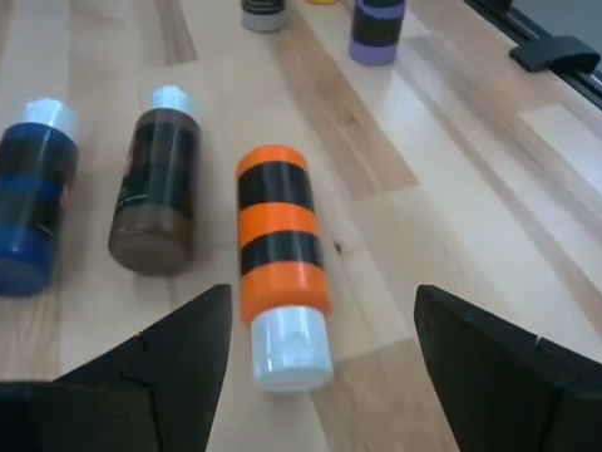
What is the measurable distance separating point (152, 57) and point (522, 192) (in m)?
0.251

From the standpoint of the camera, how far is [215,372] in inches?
3.37

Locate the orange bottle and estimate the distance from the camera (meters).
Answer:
(281, 258), 0.146 meters

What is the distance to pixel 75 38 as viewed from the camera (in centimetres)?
29.7

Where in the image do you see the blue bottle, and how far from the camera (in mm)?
(18, 220), 156 mm

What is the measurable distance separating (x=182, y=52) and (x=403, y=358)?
0.250 meters

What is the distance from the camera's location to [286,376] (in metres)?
0.132

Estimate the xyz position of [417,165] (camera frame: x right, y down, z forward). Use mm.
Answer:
(63, -33, 221)

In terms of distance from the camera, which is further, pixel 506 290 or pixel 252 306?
pixel 506 290

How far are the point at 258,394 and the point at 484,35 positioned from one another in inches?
11.98

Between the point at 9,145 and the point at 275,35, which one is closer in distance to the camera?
the point at 9,145

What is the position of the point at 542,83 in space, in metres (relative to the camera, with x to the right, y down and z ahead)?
(0.161, -0.095, 0.272)

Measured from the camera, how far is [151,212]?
156 mm

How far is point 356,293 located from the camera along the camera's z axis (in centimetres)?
17.3

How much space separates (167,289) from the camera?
0.172 m

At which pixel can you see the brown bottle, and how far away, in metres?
[156,207], 0.158 metres

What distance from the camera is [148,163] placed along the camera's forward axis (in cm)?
17.1

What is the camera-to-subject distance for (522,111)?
0.253 m

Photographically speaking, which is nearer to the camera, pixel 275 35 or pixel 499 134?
pixel 499 134

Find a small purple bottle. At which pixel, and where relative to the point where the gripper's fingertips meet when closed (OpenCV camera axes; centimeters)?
(376, 32), offset (4.0, -14.5, 15.2)

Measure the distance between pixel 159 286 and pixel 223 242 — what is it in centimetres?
3.4
